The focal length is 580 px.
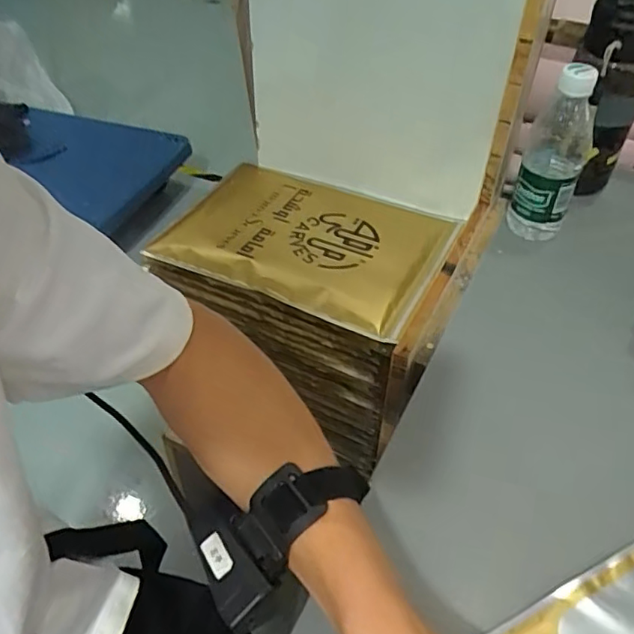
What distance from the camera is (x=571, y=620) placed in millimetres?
364

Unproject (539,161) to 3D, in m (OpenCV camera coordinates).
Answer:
(0.241, -0.168, 0.628)

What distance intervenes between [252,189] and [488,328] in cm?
39.2

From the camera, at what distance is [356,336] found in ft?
2.085

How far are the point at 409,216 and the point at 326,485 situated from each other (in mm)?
514

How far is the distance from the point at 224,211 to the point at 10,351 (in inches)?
19.67

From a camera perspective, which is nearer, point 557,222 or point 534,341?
point 534,341

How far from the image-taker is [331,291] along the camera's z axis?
0.665 m

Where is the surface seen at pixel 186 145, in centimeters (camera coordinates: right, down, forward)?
(-40.5, -53.4, 181.4)

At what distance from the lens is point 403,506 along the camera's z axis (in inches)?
16.63

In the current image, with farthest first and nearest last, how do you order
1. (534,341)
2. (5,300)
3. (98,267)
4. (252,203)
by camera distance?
1. (252,203)
2. (534,341)
3. (98,267)
4. (5,300)

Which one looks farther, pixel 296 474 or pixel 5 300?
pixel 296 474

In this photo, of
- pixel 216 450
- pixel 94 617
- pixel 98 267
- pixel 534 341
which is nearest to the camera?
pixel 98 267

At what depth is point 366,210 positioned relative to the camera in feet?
2.525

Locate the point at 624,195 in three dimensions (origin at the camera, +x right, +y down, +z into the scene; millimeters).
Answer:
(365, -144, 690)

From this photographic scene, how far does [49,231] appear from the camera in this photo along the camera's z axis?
29.8 cm

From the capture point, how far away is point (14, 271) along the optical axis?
280 millimetres

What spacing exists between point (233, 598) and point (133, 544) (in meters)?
0.285

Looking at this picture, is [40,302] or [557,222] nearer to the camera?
[40,302]

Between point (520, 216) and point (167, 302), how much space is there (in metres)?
0.426

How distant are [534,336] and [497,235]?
148 mm

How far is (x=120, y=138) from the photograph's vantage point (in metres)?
1.840

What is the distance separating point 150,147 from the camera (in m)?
1.834
